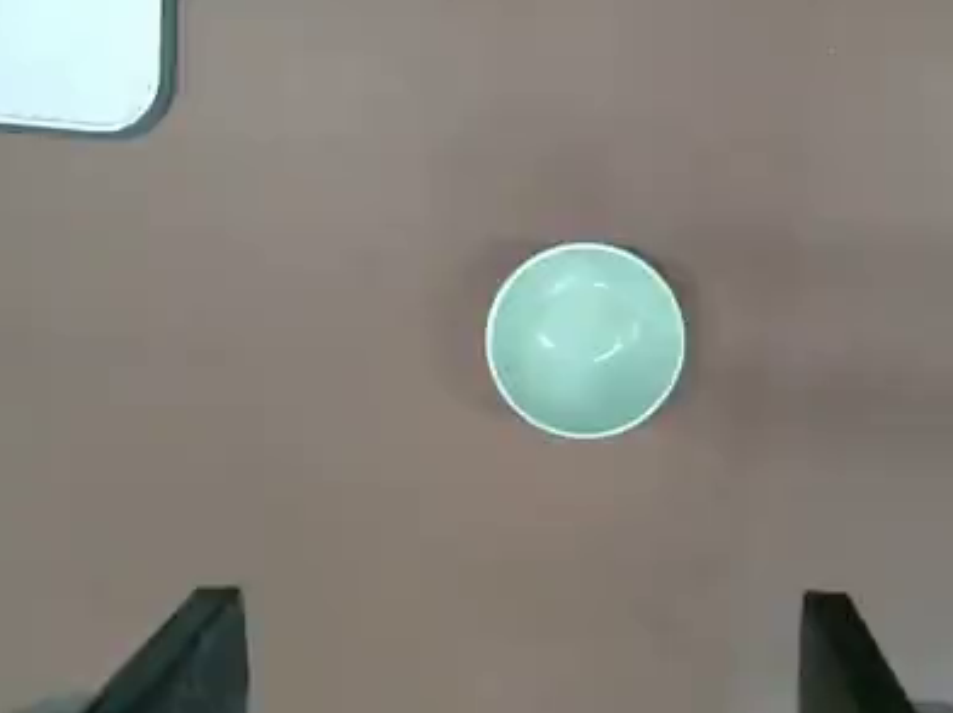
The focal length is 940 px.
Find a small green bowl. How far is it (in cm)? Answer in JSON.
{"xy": [588, 343], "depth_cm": 60.8}
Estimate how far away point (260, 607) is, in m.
0.650
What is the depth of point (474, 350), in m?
0.624
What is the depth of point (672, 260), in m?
0.614
